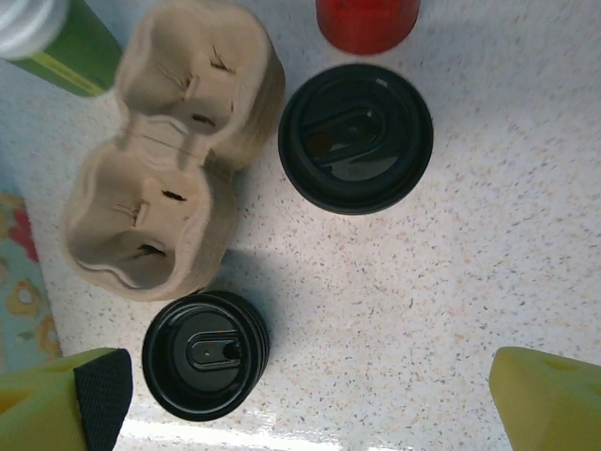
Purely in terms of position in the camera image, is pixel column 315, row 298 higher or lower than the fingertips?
higher
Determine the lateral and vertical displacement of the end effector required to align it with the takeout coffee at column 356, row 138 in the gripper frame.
right by 2.8 centimeters, then up by 2.8 centimeters
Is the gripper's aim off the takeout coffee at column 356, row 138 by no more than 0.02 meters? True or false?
false
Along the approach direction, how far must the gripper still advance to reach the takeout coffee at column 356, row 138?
13.4 centimeters
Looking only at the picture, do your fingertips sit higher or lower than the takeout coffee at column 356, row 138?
lower
